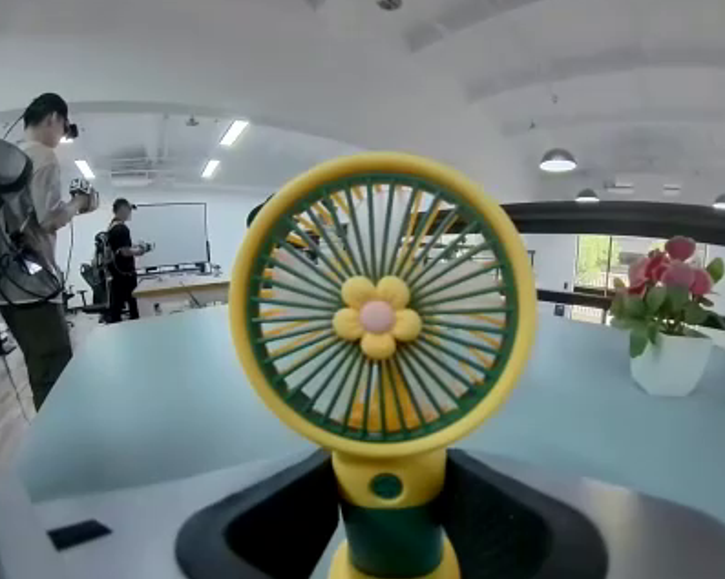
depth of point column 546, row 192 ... 18.2 ft
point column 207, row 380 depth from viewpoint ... 1.0 ft
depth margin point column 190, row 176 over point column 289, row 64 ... 10.5 ft
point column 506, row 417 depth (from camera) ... 0.7 ft
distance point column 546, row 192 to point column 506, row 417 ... 23.7 ft
